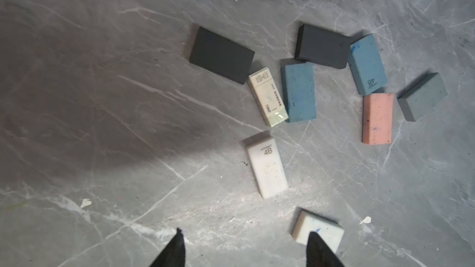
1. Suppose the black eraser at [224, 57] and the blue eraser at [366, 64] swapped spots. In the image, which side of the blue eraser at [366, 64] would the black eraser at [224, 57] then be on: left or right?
right
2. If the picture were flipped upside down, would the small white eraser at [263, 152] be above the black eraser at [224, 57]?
yes
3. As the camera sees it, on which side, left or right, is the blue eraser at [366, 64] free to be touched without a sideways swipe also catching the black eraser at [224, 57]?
right
